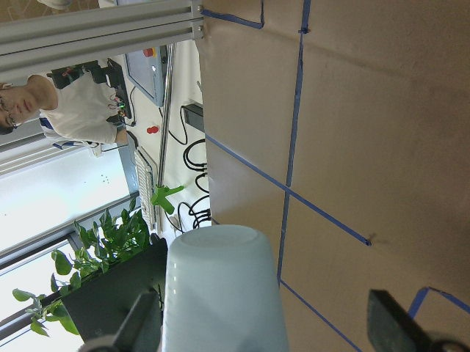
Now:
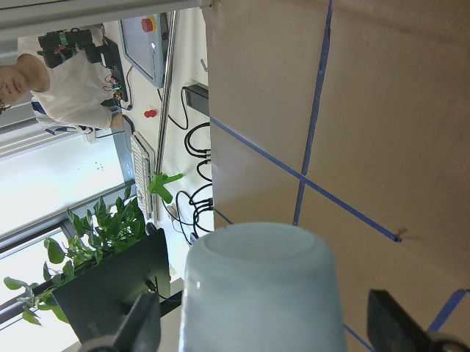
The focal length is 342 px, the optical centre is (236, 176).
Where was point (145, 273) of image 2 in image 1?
[148, 281]
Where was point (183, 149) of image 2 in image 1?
[182, 163]
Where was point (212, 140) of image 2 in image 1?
[208, 155]
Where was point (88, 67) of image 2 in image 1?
[94, 86]
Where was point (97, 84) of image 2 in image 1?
[102, 102]
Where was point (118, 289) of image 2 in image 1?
[123, 296]
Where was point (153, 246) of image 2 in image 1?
[156, 255]
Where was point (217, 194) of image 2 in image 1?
[213, 205]
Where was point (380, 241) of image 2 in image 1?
[355, 245]
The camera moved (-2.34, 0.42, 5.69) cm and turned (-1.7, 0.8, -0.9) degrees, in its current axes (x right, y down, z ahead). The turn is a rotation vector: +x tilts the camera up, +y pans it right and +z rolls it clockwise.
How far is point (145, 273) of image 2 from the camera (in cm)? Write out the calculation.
Same point in image 1: (148, 281)
Lens distortion: small
Corrected for the turn = (148, 281) rotated by (1.7, -0.8, 0.9) degrees = (142, 269)
Shift in y = 269 - 273 = -4 px, too small to triangulate
Depth ≈ 101.4 cm
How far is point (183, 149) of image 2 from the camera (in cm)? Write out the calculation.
Same point in image 1: (182, 163)
Lens distortion: small
Corrected for the turn = (182, 163) rotated by (1.7, -0.8, 0.9) degrees = (177, 152)
Shift in x = 177 - 183 = -6 px, too small to triangulate
Depth ≈ 97.6 cm
